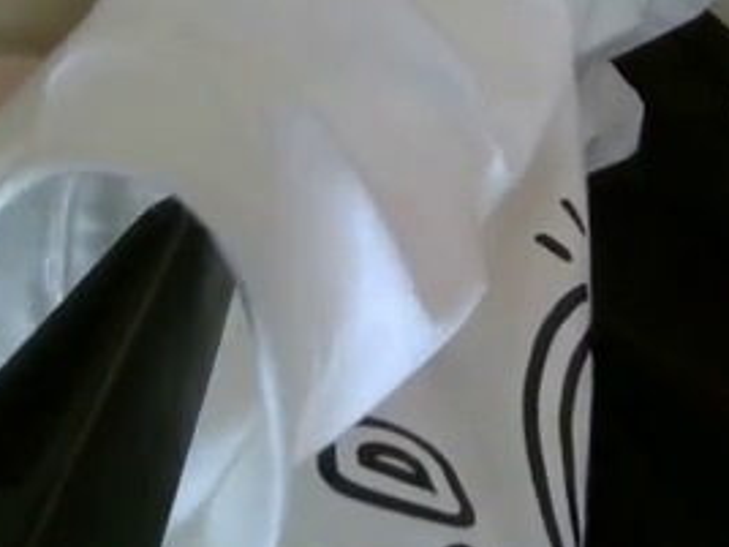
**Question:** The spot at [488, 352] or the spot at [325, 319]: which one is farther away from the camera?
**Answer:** spot at [488, 352]

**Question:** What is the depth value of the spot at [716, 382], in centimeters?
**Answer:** 27.6

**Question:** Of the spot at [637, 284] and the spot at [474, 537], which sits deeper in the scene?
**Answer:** spot at [637, 284]

